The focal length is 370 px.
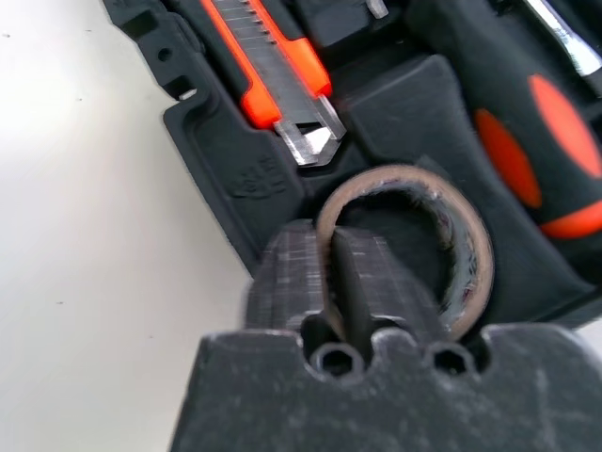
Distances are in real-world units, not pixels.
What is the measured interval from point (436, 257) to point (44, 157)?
14.3cm

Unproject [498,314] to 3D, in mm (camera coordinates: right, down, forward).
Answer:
(53, 24, 98)

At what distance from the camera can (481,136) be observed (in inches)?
4.28

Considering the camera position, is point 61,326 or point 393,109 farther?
point 61,326

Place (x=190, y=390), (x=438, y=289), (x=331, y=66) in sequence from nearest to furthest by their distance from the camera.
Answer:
(x=190, y=390), (x=438, y=289), (x=331, y=66)

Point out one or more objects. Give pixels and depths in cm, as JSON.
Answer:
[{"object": "tape roll", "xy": [414, 247], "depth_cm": 10.3}]

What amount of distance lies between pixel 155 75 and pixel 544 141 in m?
0.113

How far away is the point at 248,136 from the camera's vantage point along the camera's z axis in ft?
0.354

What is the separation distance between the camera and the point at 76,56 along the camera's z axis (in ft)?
0.480

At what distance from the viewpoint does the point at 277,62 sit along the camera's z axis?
11.6cm

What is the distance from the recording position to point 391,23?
11.9 cm

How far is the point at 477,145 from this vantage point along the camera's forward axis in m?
0.104

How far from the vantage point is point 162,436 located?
121 mm

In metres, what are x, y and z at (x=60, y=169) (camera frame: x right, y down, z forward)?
(-0.088, -0.020, 0.139)

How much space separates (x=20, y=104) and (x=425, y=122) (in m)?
0.150

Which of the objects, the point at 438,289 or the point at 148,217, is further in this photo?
the point at 148,217

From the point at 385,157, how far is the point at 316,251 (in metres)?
0.042

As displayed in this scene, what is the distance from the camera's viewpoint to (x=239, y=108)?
11.5 cm
